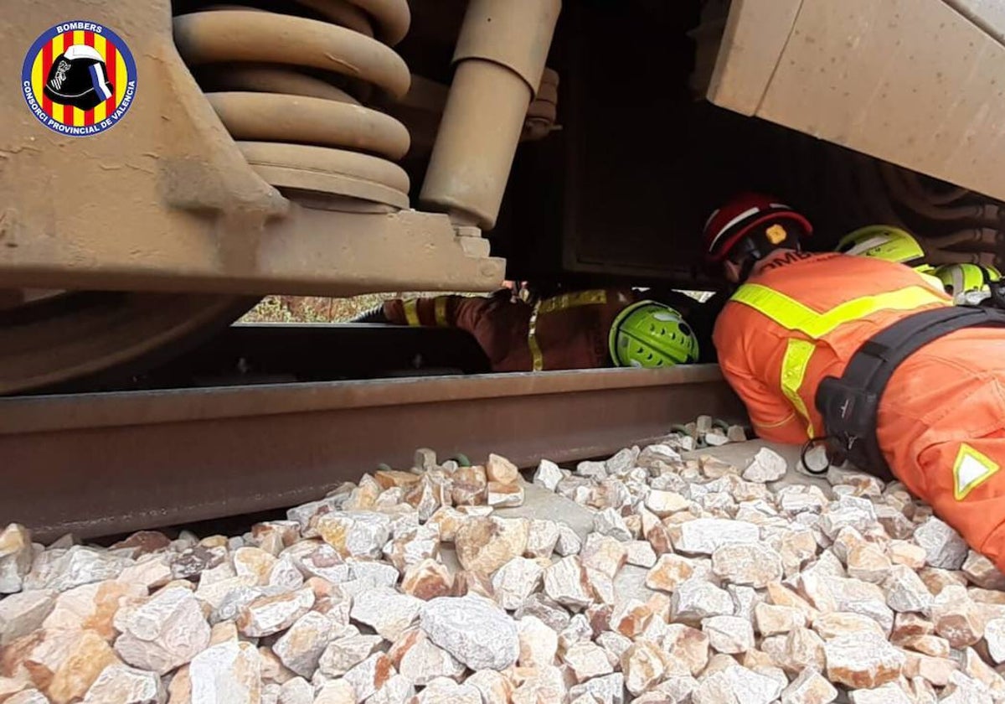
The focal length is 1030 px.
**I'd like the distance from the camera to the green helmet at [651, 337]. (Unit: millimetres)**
2606

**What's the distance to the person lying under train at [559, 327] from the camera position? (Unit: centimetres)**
312.2

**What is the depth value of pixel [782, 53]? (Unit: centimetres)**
187.5

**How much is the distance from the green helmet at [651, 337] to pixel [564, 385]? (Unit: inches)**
19.2

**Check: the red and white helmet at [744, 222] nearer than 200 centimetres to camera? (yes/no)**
No

